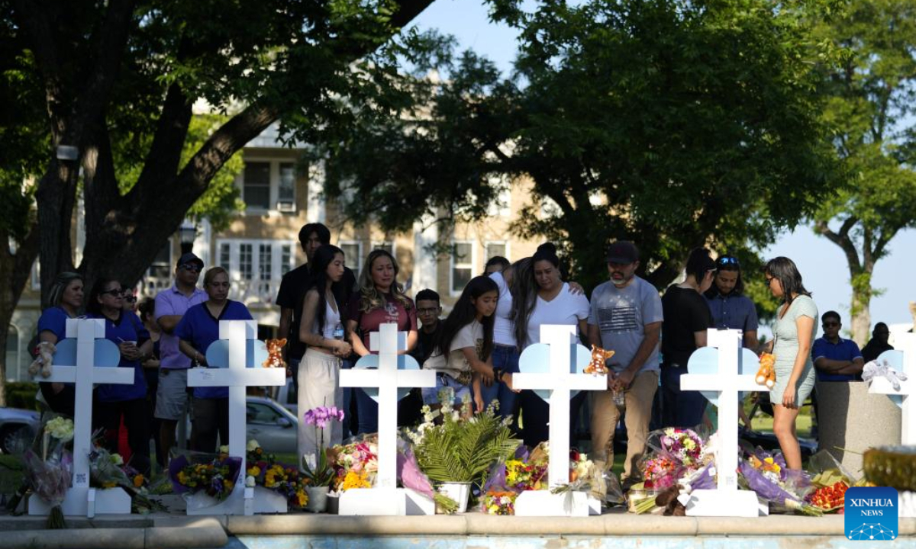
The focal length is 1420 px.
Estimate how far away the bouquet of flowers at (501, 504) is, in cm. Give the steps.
Opposite edges: (481, 502), (514, 502)
Physical size ≈ 21.3 cm
Size in the image = 514 - 481 = 33 px
Depth = focal length × physical size / size in the image = 1420 × 21.3 / 33 = 916.5 cm
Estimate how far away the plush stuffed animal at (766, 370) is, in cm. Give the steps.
Opposite edges: (770, 352), (763, 385)
Physical size ≈ 22.4 cm
Size in the image = √((770 - 763)² + (385 - 352)²) = 34 px
Depth = focal length × physical size / size in the image = 1420 × 22.4 / 34 = 935.5 cm
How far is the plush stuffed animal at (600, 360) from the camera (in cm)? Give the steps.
Opposite edges: (601, 347), (593, 374)
Physical size ≈ 19.0 cm
Size in the image = √((601 - 593)² + (374 - 347)²) = 28 px
Depth = focal length × physical size / size in the image = 1420 × 19.0 / 28 = 963.6 cm
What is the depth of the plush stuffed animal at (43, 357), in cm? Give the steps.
Opposite edges: (44, 341), (39, 376)
Physical size ≈ 23.6 cm
Size in the image = √((44 - 39)² + (376 - 341)²) = 35 px
Depth = focal length × physical size / size in the image = 1420 × 23.6 / 35 = 957.5 cm
